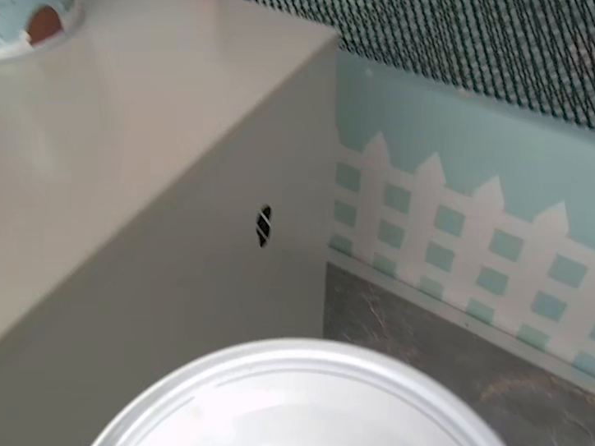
Find the depth of the point at (449, 121).
A. 77.6 centimetres
B. 51.7 centimetres
B
Out of the point at (184, 393) and the point at (390, 265), which one is the farther away?
A. the point at (390, 265)
B. the point at (184, 393)
A
Can you see whether the point at (316, 278) or the point at (449, 345) is farther from the camera?
A. the point at (449, 345)
B. the point at (316, 278)
A
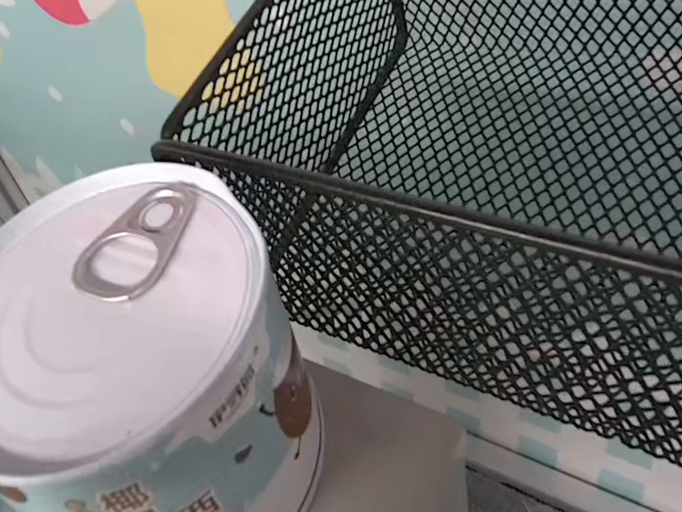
Find the depth of the point at (663, 498).
A. 50.7 centimetres
B. 33.7 centimetres
A
Out of the point at (29, 360) and the point at (284, 41), which one is the farther away?
A. the point at (284, 41)
B. the point at (29, 360)
A
Can you see whether the point at (311, 472) or the point at (646, 56) is farther from the camera?
A. the point at (311, 472)
B. the point at (646, 56)
B
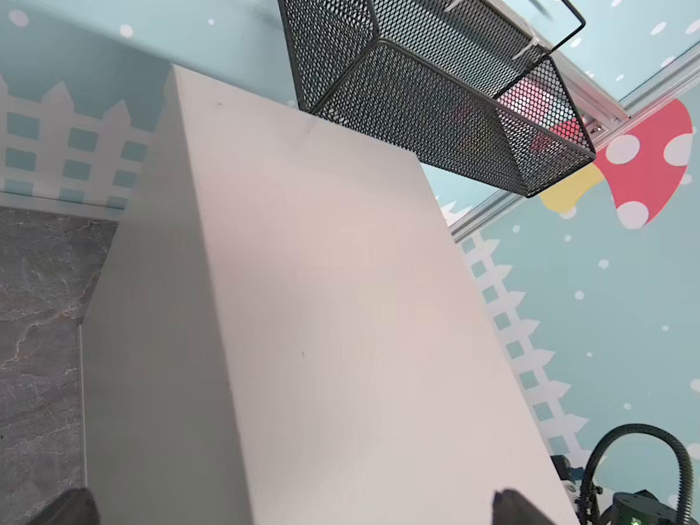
Find the depth of the point at (664, 173).
A. 38.2 centimetres
B. 74.9 centimetres
C. 288.2 centimetres
D. 146.9 centimetres
B
Out of the point at (528, 347) and the point at (329, 334), which one is the farther away?
A. the point at (329, 334)
B. the point at (528, 347)
B
Can you see whether the point at (549, 506) or the point at (166, 59) is farther from the camera?
A. the point at (549, 506)
B. the point at (166, 59)
B
